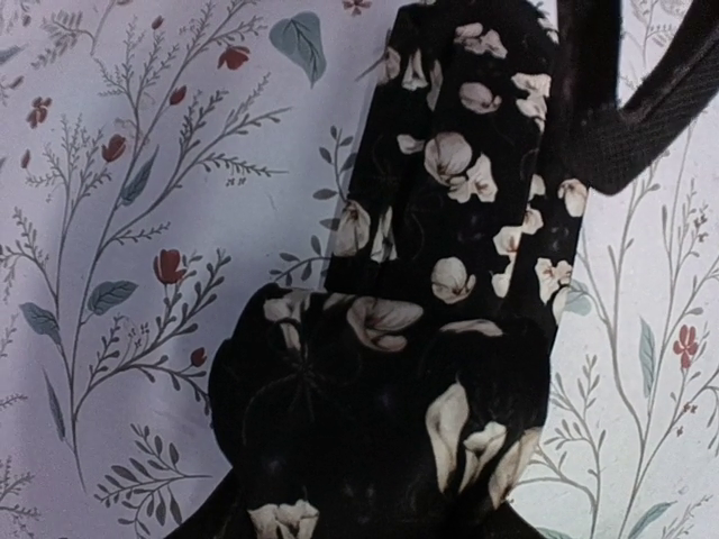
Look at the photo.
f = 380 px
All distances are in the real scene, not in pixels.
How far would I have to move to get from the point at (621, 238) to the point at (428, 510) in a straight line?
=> Around 10.8 cm, point to point.
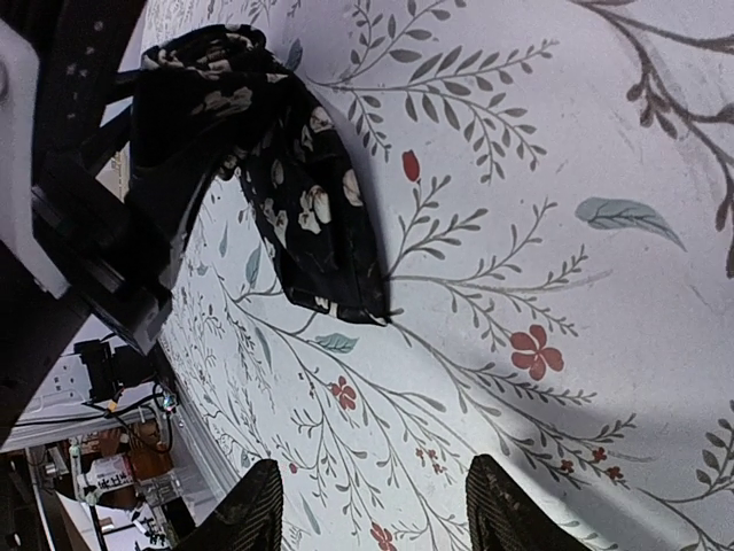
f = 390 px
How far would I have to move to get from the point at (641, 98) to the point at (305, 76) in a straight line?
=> Around 12.6 cm, point to point.
